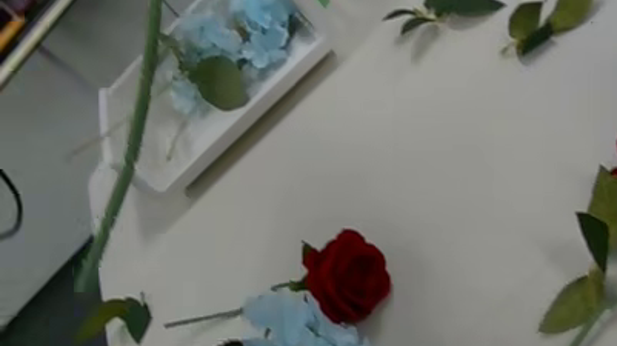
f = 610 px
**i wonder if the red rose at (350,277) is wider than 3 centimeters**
yes

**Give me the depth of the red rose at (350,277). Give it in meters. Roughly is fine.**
0.53 meters

